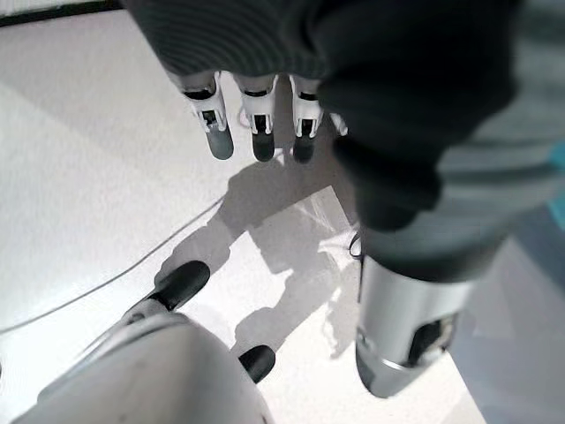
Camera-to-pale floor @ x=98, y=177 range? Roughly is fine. Roughly 23 inches.
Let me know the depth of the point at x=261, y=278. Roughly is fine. Roughly 27 inches.
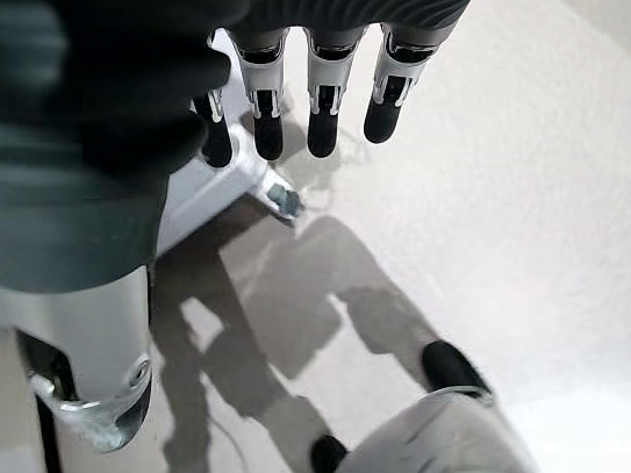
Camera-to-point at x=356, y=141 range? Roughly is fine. Roughly 29 inches.
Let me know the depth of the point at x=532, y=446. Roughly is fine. Roughly 21 inches.
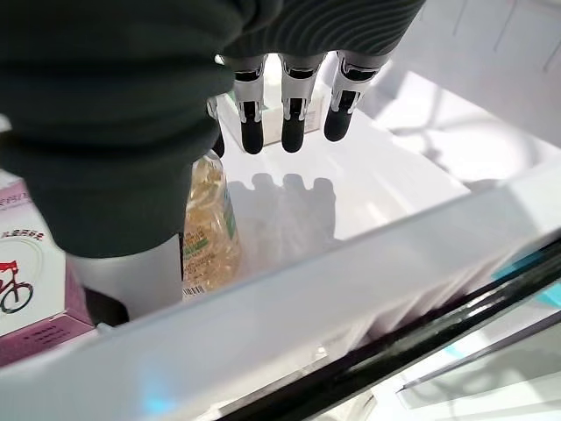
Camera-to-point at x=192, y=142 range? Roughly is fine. Roughly 2 inches.
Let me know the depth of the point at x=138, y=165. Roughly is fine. Roughly 2 inches.
